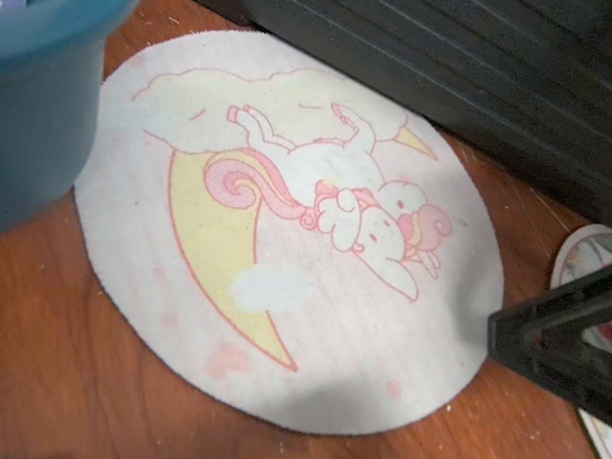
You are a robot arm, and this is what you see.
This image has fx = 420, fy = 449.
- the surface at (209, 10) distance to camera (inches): 8.2
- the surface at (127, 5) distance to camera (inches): 3.4
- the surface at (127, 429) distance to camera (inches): 4.2
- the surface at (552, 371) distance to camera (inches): 5.3
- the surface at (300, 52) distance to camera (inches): 8.5
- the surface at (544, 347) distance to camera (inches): 5.4
